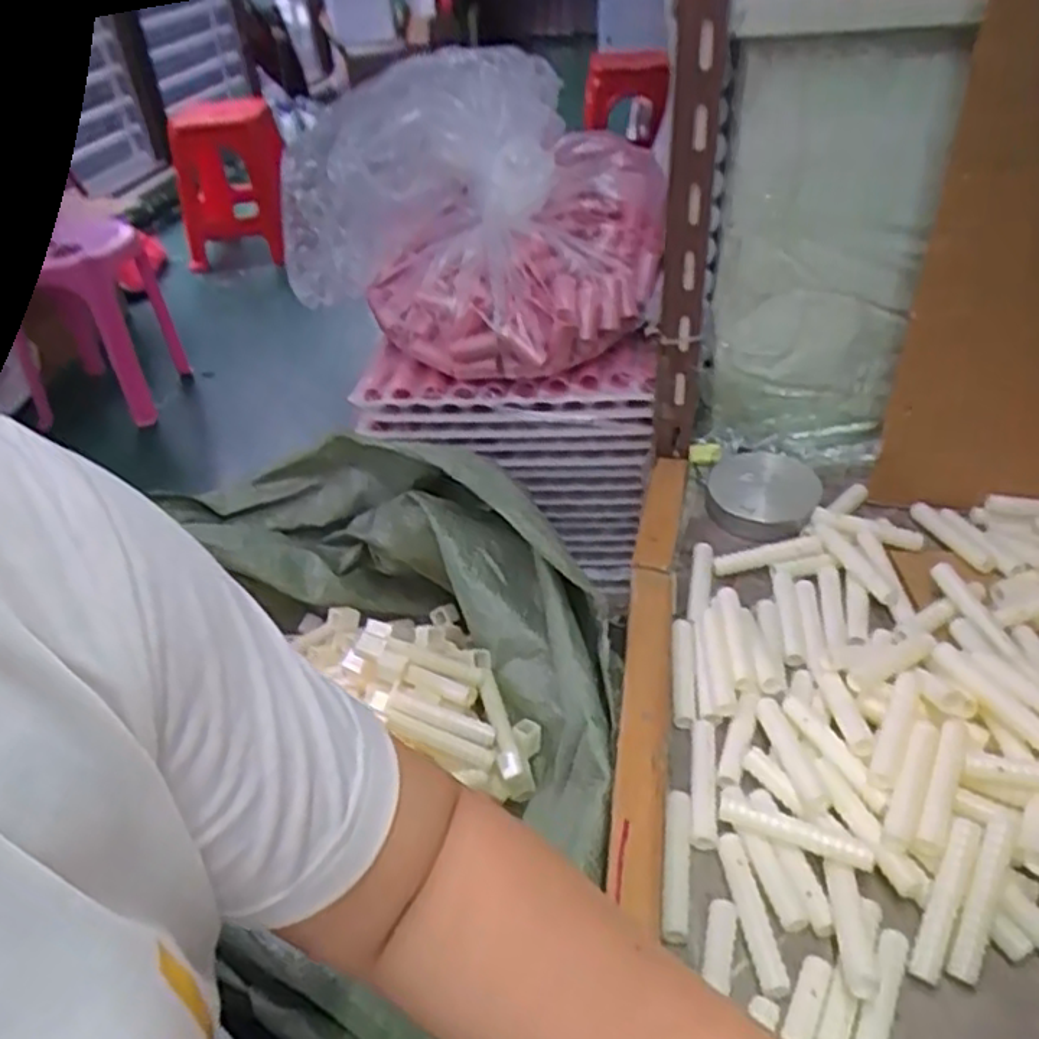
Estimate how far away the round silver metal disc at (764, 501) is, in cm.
68.6
